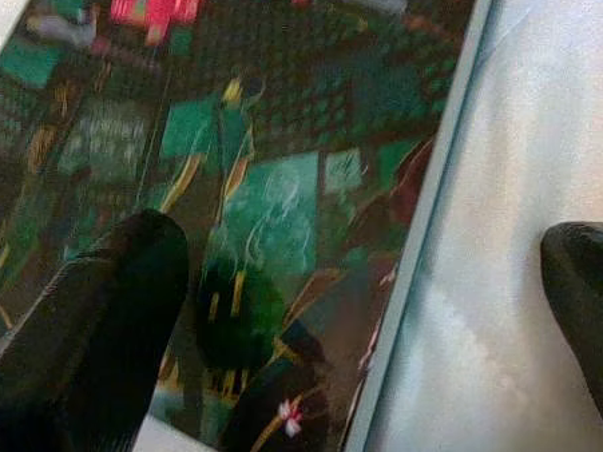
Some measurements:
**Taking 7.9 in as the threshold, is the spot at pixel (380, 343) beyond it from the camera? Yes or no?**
No.

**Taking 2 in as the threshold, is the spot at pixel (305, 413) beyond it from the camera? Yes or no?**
Yes.

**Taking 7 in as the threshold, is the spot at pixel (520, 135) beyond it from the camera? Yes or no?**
No.

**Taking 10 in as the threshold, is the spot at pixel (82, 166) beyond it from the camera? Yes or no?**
No.

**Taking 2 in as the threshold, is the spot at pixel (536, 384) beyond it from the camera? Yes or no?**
Yes.

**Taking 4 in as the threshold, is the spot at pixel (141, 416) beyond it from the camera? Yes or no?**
No.

